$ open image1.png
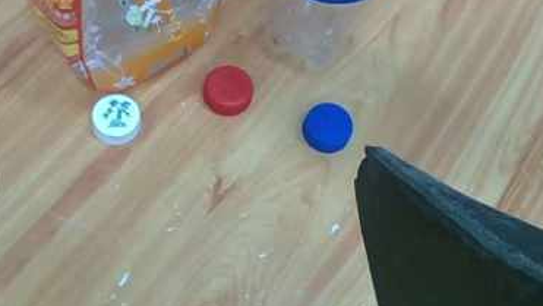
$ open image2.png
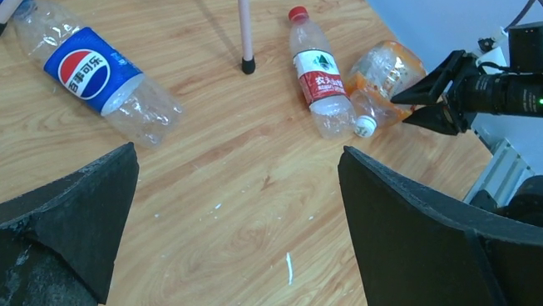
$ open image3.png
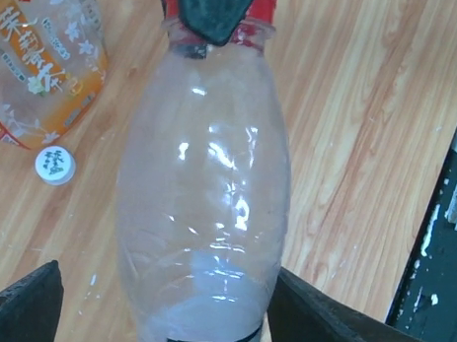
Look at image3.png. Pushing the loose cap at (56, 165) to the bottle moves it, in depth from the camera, closer
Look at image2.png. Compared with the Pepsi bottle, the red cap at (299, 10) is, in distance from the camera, farther.
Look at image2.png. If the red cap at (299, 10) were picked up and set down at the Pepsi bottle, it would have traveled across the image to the left.
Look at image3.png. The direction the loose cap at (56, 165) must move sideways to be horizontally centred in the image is right.
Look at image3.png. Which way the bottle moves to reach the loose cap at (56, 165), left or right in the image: left.
